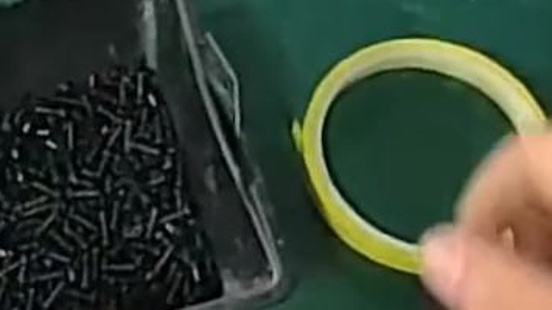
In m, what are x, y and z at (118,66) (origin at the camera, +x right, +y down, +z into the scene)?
(-0.058, -0.033, 0.377)

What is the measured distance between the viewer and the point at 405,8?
0.418 m

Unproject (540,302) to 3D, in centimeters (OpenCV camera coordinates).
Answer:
(6.4, 3.6, 26.2)

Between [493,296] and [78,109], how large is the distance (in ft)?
0.566

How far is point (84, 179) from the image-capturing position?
0.363m

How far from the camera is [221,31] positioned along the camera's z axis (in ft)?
1.334

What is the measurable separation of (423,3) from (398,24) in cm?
1.3

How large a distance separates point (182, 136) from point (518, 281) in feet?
0.481

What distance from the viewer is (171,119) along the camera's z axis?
14.67 inches

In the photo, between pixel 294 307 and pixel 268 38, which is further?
pixel 268 38

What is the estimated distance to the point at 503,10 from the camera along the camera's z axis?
16.62 inches

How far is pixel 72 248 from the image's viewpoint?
35.6 cm

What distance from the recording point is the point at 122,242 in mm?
357

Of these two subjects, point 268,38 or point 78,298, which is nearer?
point 78,298

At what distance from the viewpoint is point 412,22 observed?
41.7 centimetres

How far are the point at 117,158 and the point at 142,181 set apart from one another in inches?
0.50

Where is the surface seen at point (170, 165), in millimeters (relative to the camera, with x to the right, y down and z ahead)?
(-38, 4, 368)

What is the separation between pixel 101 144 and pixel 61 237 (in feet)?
0.121

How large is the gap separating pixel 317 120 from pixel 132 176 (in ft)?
0.235

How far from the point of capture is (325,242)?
14.77 inches
